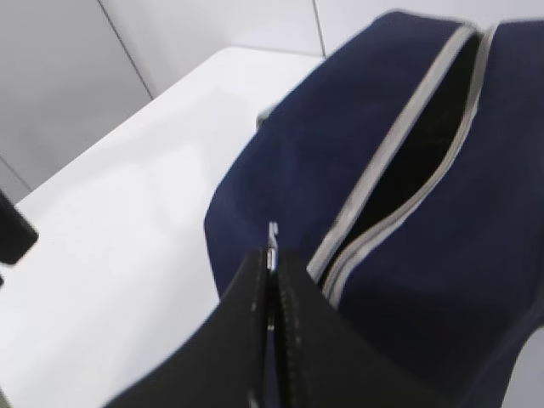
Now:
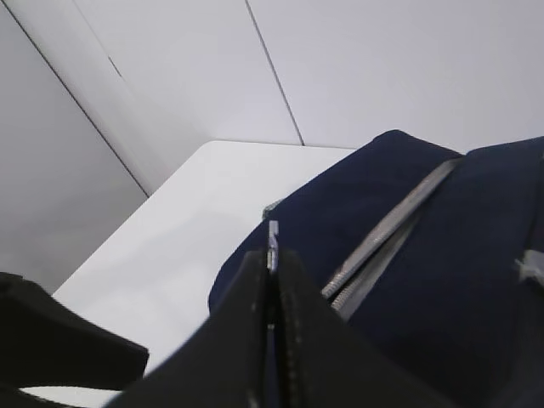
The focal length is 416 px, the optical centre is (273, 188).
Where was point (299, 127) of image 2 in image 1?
[323, 36]
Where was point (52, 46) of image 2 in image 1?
out of view
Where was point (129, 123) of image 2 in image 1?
[145, 19]
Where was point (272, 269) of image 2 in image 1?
on the gripper
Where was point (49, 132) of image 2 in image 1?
[62, 15]
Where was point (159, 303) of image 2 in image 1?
[158, 186]
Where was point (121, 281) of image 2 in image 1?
[122, 164]
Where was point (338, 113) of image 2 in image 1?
[368, 22]
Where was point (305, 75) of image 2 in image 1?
out of view
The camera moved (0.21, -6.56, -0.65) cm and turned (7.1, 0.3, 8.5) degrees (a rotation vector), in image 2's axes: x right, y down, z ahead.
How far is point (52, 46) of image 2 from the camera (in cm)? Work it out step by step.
Match in image 1: out of view, so can't triangulate
Depth by eye ~ 98.9 cm
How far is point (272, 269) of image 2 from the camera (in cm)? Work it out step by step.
Match in image 1: it moves with the camera, so can't triangulate
Depth by eye ~ 10.4 cm
